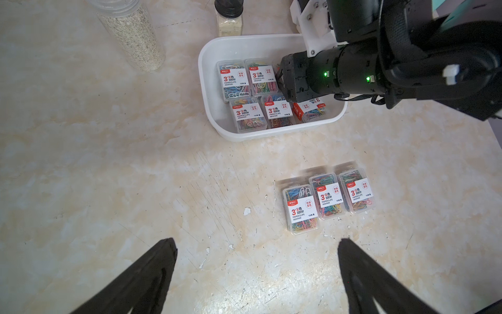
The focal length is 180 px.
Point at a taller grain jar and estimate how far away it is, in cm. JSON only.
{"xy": [133, 35], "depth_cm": 24.6}
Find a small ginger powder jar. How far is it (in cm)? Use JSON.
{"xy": [229, 16], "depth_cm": 26.0}
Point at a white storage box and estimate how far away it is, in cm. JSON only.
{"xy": [202, 82], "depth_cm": 25.8}
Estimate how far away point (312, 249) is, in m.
0.297
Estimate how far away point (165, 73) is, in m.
0.321
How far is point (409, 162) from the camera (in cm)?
36.6
